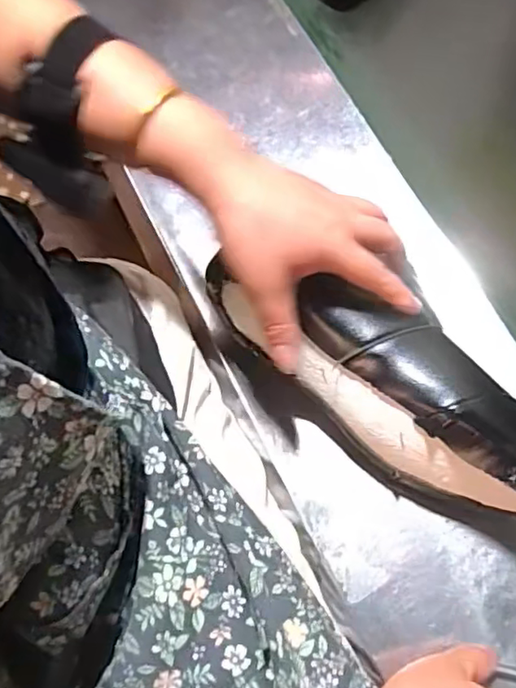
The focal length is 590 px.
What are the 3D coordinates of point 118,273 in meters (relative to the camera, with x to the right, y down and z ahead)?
(-0.102, -0.054, 0.478)

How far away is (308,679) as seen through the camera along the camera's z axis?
0.367 m

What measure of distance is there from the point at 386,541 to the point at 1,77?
1.955 ft

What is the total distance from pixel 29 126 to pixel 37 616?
10.79 inches

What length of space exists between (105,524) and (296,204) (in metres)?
0.221

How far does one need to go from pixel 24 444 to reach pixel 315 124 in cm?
42.4

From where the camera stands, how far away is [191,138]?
1.163 ft

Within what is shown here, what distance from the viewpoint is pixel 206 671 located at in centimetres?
37.0

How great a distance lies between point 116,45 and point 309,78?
0.273 m

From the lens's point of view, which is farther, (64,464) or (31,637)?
(31,637)

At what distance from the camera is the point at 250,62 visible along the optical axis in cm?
59.8

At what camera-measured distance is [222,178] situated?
0.353 metres

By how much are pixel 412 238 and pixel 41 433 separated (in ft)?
1.127

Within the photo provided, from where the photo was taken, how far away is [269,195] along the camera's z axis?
35.9 cm

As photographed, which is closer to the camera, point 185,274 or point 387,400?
point 387,400

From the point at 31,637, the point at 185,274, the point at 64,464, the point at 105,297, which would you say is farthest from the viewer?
the point at 185,274

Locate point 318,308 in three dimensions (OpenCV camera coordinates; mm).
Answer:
(44, -23, 397)

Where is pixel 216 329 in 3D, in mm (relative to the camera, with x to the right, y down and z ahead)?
(-30, -12, 514)

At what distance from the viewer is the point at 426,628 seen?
0.413m

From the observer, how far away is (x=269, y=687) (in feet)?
1.201

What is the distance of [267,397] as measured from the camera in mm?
486

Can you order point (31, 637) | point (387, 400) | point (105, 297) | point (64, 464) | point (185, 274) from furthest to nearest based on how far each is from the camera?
point (185, 274)
point (105, 297)
point (387, 400)
point (31, 637)
point (64, 464)
